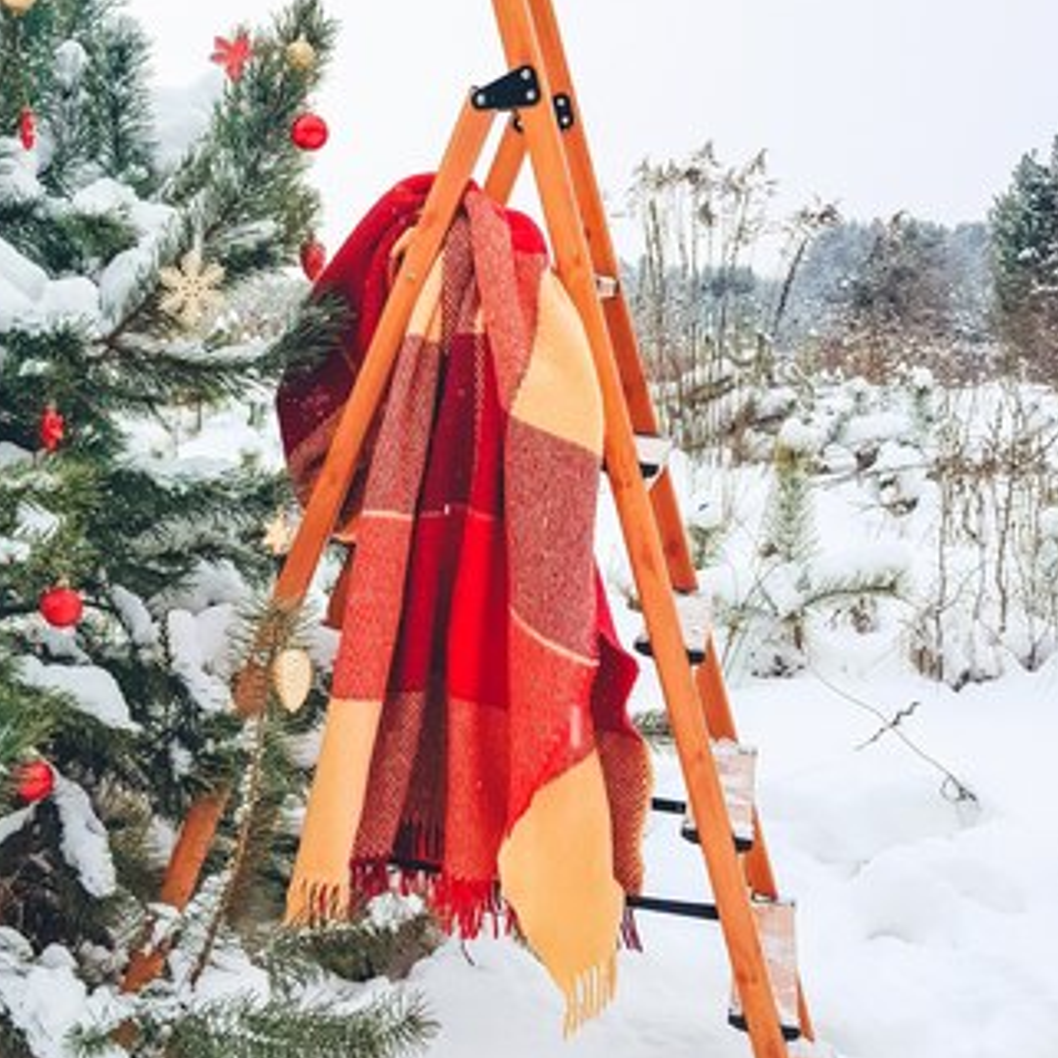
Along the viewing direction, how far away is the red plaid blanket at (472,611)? 1.72m
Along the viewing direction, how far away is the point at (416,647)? 1.77m
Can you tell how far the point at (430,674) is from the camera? 1.79m
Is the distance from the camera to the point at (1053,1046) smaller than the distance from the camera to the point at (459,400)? Nope
